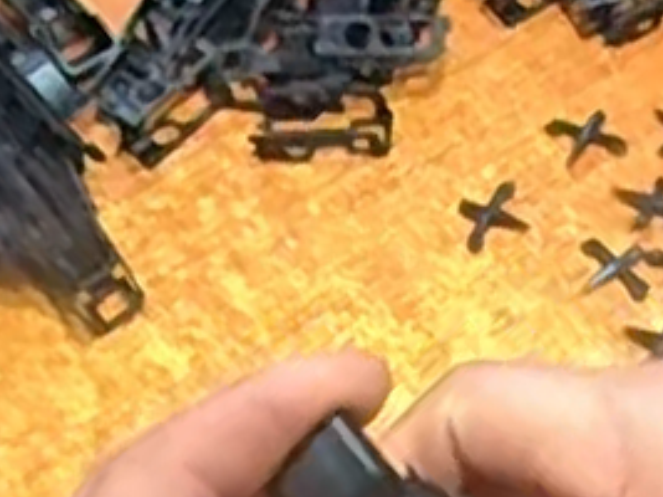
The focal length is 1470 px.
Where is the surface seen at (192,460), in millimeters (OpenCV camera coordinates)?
(-21, 33, 227)

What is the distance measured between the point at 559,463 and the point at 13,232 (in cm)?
20.5

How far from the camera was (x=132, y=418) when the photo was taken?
1.271ft

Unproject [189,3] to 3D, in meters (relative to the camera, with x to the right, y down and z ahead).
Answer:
(-0.043, -0.075, 0.465)

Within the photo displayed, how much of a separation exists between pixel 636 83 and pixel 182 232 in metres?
0.140

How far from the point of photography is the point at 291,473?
0.799ft

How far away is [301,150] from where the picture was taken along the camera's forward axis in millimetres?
437

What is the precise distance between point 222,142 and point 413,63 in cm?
6.3

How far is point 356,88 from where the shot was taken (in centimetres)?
44.4

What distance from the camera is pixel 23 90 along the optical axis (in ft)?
1.453

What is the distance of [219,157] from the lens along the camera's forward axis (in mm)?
440

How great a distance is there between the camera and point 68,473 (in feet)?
1.248

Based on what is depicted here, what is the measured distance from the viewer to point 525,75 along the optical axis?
0.443 metres

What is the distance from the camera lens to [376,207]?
0.419 m

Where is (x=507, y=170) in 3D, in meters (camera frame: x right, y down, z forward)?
(0.051, -0.022, 0.419)
